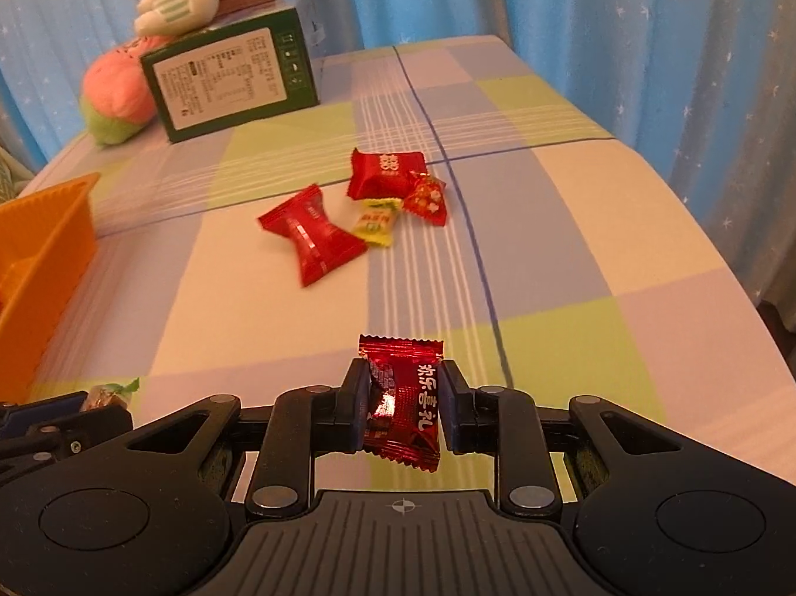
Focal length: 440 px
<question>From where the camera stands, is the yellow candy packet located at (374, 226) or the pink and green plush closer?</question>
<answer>The yellow candy packet is the nearer one.</answer>
